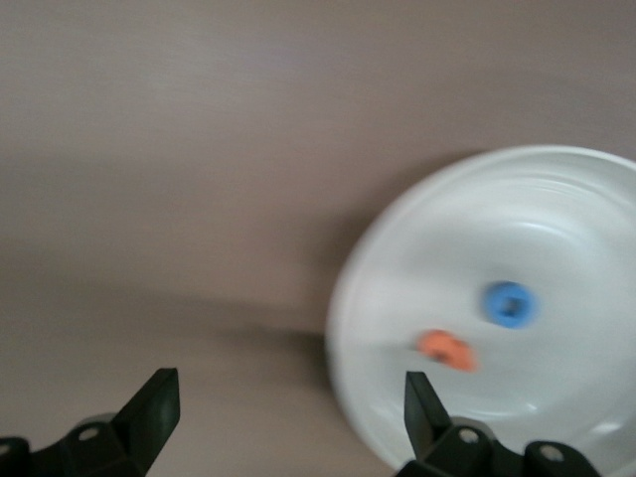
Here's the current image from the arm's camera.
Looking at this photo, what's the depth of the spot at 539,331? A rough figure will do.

9 inches

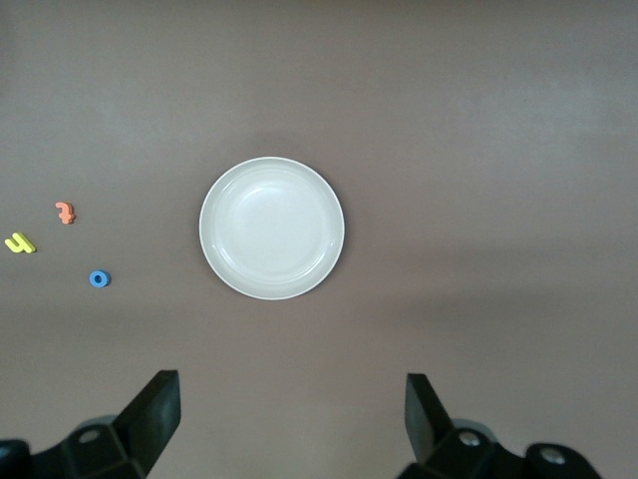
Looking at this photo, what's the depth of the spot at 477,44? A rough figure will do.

20 inches

